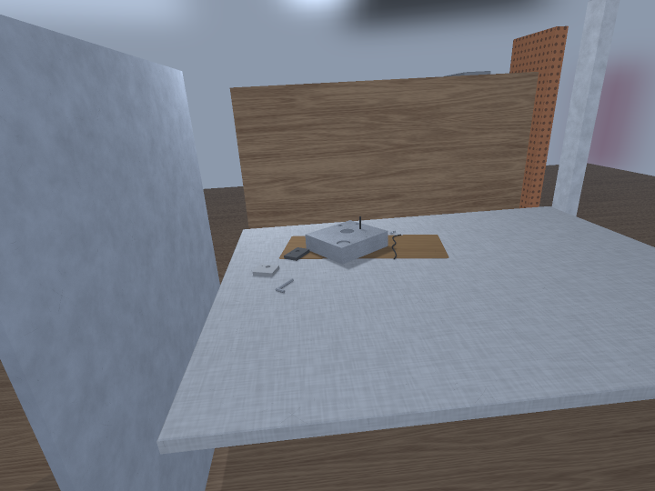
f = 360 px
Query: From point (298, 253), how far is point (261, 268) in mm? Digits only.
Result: 148
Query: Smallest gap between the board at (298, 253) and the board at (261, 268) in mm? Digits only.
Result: 68
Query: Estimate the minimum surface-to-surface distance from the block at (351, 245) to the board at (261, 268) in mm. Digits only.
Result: 149
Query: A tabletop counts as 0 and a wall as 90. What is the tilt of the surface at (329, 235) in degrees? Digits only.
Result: 0
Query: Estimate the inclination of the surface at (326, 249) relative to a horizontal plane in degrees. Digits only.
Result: 90
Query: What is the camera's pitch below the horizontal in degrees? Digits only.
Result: 21
